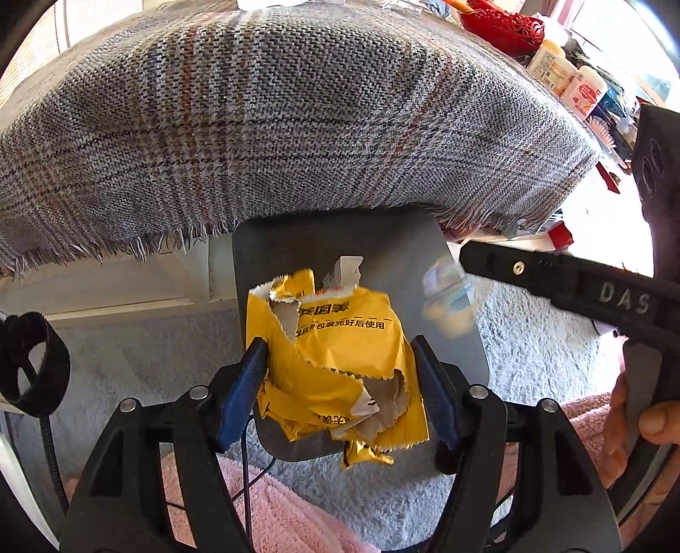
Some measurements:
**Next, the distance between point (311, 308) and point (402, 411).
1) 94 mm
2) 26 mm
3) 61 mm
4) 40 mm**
3

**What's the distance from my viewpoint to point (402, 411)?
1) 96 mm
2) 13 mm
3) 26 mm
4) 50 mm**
1

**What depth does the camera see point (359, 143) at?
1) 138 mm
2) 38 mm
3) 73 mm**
1

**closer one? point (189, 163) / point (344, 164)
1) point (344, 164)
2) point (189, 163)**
2

